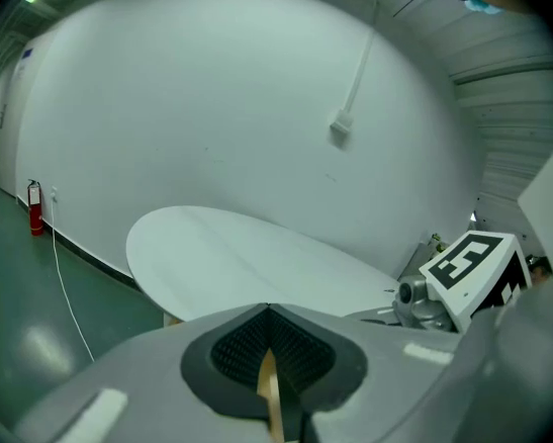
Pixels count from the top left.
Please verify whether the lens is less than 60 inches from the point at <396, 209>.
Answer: Yes
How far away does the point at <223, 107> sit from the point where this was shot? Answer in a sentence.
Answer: The distance between the lens and the point at <223, 107> is 21.9 inches.
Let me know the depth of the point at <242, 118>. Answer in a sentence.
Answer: In this image, the depth of the point at <242, 118> is roughly 23.0 inches.
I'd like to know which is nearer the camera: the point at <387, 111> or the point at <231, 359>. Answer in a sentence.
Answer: In this photo, of the point at <387, 111> and the point at <231, 359>, the one closer to the camera is the point at <231, 359>.
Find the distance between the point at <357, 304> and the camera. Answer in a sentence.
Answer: The z-distance from the camera to the point at <357, 304> is 13.1 inches.
